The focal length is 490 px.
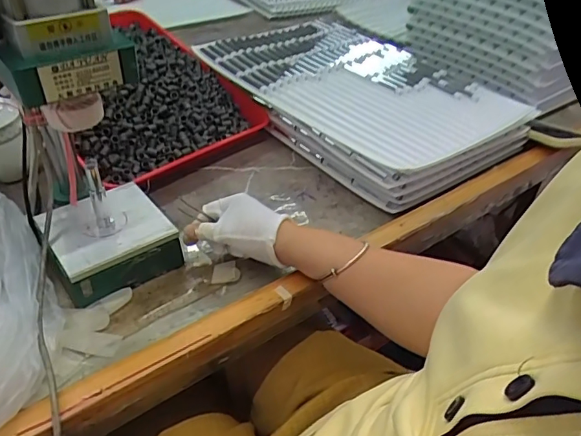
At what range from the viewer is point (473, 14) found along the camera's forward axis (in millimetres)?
889

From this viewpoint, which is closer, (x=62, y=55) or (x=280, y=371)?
(x=62, y=55)

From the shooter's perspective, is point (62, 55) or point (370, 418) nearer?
point (370, 418)

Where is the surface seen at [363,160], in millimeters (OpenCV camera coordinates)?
(100, -78, 662)

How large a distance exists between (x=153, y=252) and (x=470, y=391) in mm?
394

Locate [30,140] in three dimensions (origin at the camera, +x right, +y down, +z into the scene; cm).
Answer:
(-32.0, -9.6, 59.8)

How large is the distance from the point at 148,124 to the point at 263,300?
355 millimetres

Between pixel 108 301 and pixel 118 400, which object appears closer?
pixel 118 400

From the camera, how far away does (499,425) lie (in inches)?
7.35

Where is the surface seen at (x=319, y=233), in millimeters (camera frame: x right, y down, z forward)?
(32, 17, 522)

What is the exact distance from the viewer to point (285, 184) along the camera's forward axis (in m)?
0.712

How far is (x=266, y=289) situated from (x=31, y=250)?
250 mm

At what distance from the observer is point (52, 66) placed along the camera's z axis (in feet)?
1.245

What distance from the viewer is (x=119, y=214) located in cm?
56.3

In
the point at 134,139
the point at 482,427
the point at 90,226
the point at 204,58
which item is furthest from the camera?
the point at 204,58

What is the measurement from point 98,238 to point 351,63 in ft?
1.804

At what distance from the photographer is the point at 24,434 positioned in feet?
1.272

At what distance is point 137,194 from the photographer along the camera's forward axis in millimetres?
607

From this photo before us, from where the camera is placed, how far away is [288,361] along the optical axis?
0.562m

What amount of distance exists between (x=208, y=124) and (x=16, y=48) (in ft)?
1.218

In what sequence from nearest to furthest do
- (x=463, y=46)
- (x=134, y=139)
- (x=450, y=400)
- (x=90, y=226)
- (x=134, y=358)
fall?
(x=450, y=400) < (x=134, y=358) < (x=90, y=226) < (x=134, y=139) < (x=463, y=46)

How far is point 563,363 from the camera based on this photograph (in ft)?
0.608

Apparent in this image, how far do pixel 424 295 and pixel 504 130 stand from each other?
37.2 centimetres
